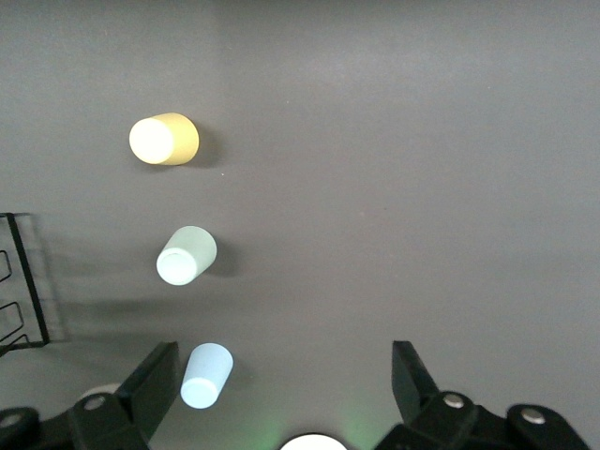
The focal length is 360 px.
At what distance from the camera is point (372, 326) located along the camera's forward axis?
629 millimetres

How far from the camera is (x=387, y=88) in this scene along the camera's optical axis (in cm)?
52.5

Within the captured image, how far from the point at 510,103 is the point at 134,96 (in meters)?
0.552

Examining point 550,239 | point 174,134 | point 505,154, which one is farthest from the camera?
point 550,239

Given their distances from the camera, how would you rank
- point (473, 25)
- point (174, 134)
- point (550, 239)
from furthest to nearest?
1. point (550, 239)
2. point (473, 25)
3. point (174, 134)

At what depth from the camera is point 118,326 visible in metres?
0.619

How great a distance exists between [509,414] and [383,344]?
56.6 cm

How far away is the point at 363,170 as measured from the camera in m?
0.556

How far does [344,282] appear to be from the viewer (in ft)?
1.986

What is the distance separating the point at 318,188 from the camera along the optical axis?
1.845 feet

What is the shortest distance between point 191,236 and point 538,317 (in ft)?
1.983

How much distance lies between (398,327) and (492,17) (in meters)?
0.496

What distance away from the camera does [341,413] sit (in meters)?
0.676

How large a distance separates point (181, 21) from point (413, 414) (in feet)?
1.806

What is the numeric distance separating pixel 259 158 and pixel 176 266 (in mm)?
198

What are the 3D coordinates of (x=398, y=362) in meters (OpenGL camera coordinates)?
(0.037, -0.052, -0.137)

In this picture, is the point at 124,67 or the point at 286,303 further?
the point at 286,303

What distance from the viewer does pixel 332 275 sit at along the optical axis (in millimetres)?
601

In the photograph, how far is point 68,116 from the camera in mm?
527

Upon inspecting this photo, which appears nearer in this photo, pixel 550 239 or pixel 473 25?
pixel 473 25

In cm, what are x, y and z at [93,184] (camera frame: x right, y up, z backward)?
(-32.2, 6.5, -55.4)

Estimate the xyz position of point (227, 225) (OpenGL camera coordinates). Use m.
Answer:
(-0.119, 0.002, -0.576)
